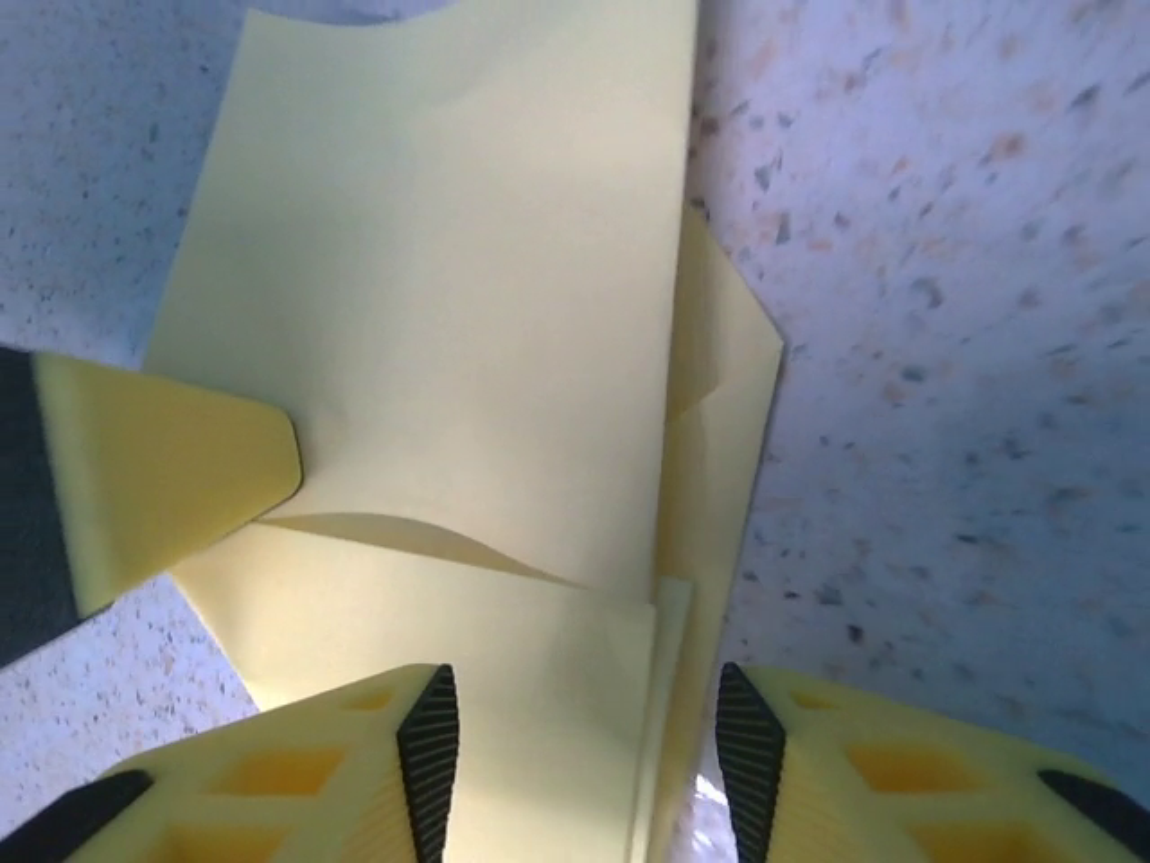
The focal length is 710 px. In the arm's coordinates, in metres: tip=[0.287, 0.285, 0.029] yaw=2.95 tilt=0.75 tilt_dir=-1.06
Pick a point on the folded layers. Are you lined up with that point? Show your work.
Folded layers: at (468, 324)
Spot straight below the gripper: (641, 674)
Gap right in the picture ≈ -0.028 m
Gap up in the picture ≈ 0.056 m
Picture right, in the arm's axes = (cos(yaw), sin(yaw)) = (cos(2.95), sin(2.95)) = (-0.982, 0.190)
Picture up, in the arm's axes = (-sin(yaw), cos(yaw)) = (-0.190, -0.982)
Move = gap right × picture right + gap up × picture up = -0.028 × (-0.982, 0.190) + 0.056 × (-0.190, -0.982) = (0.017, -0.060) m
New position = tip + move = (0.287, 0.285) + (0.017, -0.060) = (0.304, 0.225) m
Length of the move = √(0.017² + (-0.060)²) = 0.062 m
Lined up (within 0.02 m)? 0.062 ≥ 0.02, so no
